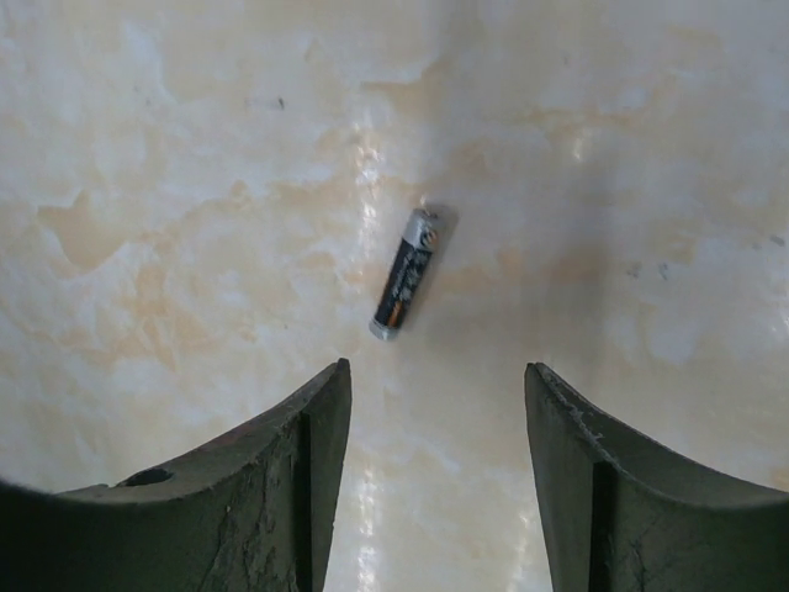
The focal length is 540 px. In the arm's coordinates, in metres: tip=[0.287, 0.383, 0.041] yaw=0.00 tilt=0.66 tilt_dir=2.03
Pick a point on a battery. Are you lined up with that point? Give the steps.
Battery: pixel (419, 239)
Where the gripper would land if lowered vertically: (462, 344)
Gap right in the image ~ -0.010 m
Gap up in the image ~ 0.035 m
Image right, in the arm's axes = (cos(yaw), sin(yaw)) = (cos(0.00), sin(0.00)) = (1.000, 0.000)
Image up, in the arm's axes = (-sin(yaw), cos(yaw)) = (0.000, 1.000)
Move = gap right * image right + gap up * image up = -0.010 * (1.000, 0.000) + 0.035 * (0.000, 1.000) = (-0.010, 0.035) m
Target = tip + move = (0.287, 0.383) + (-0.010, 0.035) = (0.277, 0.418) m
Distance to move = sqrt((-0.010)**2 + 0.035**2) = 0.036 m
Lined up (within 0.02 m)? 0.036 >= 0.02, so no
